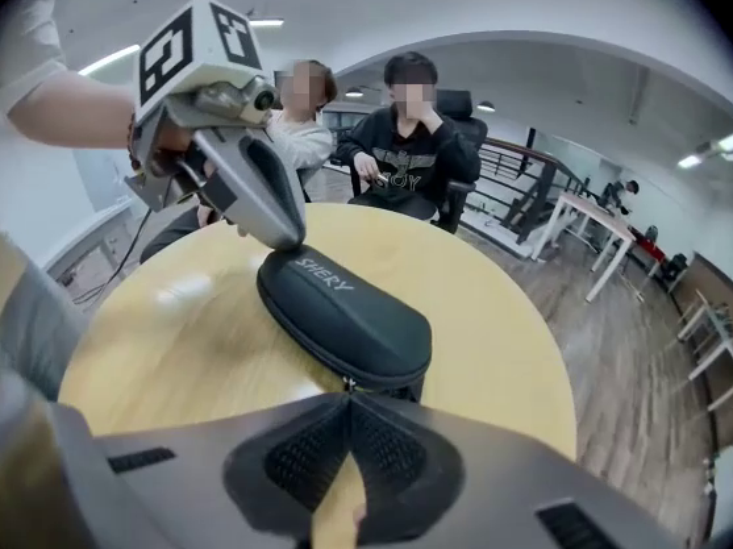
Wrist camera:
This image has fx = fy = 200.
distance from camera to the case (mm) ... 126
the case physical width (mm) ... 61
